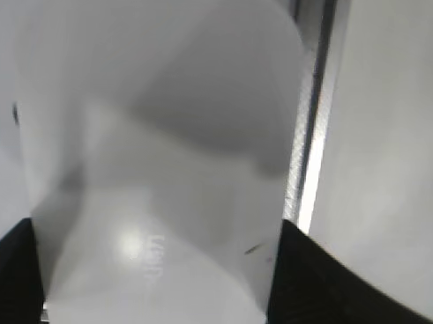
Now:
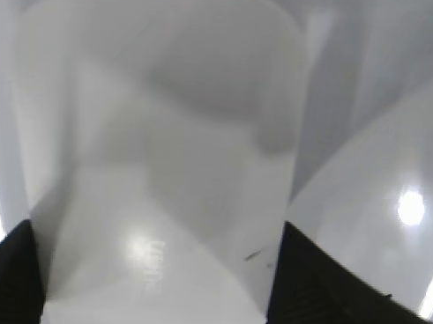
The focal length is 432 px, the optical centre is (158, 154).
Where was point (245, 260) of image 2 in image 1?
moved
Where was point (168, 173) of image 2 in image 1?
out of view
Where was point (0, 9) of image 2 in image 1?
out of view
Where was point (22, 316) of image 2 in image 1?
on the gripper
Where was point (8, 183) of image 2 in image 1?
out of view
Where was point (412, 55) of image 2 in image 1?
out of view
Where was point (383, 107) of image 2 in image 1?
out of view
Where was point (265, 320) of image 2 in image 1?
on the gripper
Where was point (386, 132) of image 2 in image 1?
out of view
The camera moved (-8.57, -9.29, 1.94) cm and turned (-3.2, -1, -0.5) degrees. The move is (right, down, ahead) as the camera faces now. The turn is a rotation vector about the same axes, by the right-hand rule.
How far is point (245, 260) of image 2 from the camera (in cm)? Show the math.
Match in image 1: it moved, so can't triangulate
Depth ≈ 10.5 cm
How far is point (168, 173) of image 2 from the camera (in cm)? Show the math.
Match in image 1: out of view, so can't triangulate
Depth ≈ 9.5 cm
